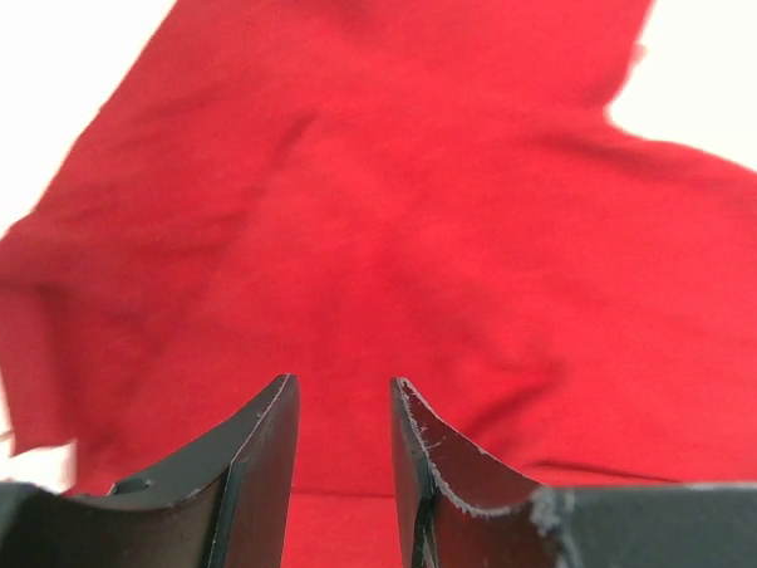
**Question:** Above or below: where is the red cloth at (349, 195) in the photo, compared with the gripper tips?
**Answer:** In the photo, the red cloth at (349, 195) is above the gripper tips.

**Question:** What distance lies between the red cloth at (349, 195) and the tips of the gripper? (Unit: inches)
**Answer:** It measures 4.7 inches.

